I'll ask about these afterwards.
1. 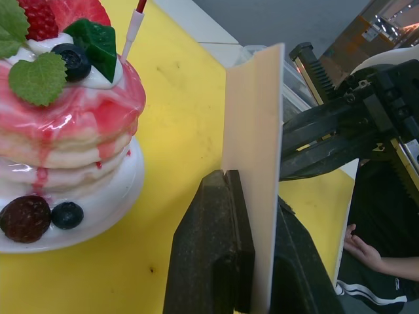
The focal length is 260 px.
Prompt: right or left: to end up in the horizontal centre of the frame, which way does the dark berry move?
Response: right

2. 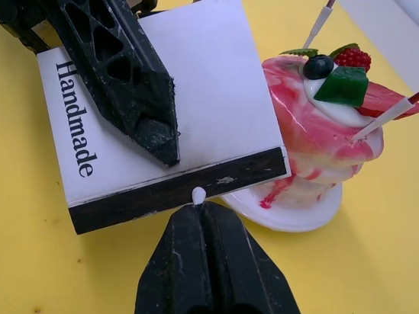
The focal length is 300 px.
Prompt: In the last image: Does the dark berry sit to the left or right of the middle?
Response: right

